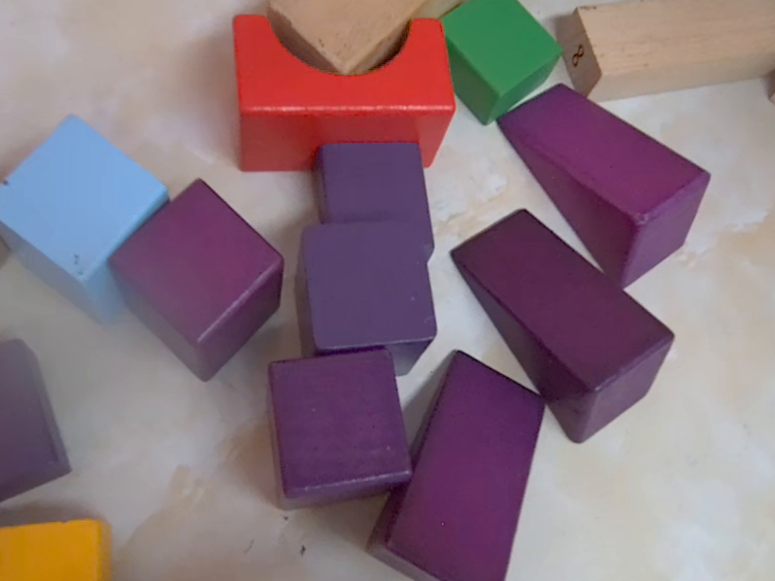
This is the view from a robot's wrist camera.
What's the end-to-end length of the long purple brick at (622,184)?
6.2 centimeters
